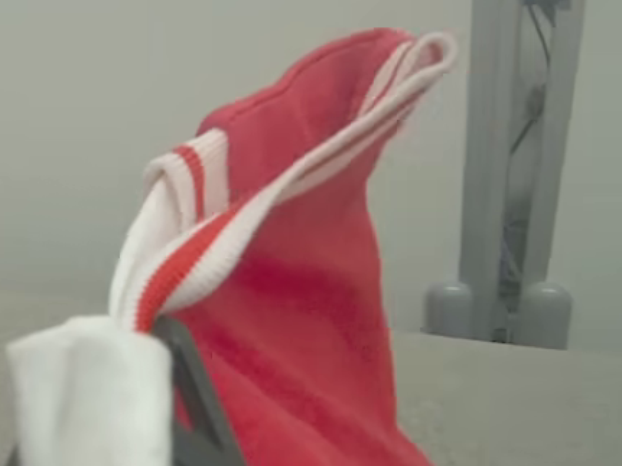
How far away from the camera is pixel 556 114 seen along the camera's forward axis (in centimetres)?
62.0

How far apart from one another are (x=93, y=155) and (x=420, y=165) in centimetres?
31.1

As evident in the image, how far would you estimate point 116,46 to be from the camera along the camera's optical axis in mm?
652

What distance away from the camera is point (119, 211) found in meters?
0.719

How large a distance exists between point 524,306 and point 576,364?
1.022ft

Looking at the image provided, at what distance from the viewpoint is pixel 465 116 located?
0.631m

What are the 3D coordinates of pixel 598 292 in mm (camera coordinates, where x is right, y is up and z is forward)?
(231, -51, 674)

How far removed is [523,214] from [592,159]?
66 millimetres

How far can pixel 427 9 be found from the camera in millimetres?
601

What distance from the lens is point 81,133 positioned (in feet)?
2.279

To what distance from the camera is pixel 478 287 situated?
0.693 m

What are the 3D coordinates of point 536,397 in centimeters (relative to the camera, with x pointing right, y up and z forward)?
(9.8, -7.5, 35.5)

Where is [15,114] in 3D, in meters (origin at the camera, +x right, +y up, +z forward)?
(-0.304, 0.127, 0.700)

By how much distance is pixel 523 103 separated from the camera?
626 millimetres

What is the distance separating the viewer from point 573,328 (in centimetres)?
69.4
